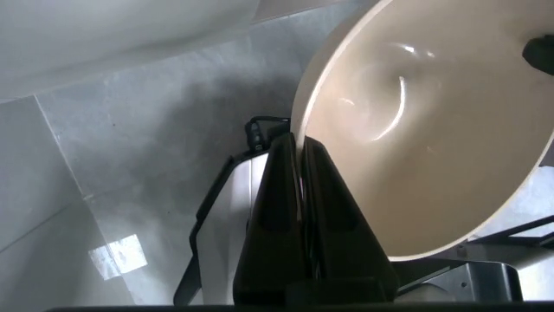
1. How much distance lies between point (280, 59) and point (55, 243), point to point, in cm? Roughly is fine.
58 centimeters
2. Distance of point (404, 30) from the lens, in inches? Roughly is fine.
6 inches
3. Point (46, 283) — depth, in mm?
480 millimeters
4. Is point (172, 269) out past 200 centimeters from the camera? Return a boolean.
False
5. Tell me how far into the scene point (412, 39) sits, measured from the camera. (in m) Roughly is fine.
0.16 meters
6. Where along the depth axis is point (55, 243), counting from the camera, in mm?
524 millimeters
